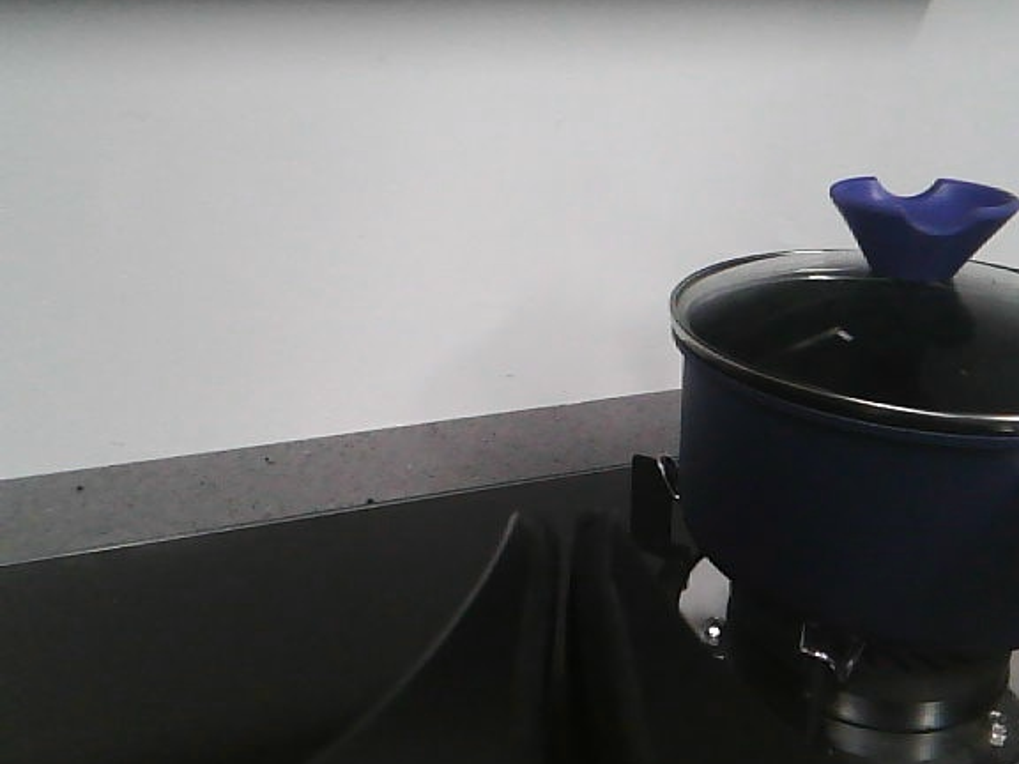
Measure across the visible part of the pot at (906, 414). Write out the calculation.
Real size ≈ 15.1 cm
Edge pixels: (901, 197), (901, 644)
Size in pixels = 644 - 197 = 447 px
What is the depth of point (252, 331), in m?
0.516
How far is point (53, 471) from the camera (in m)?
0.513
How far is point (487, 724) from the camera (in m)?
0.063
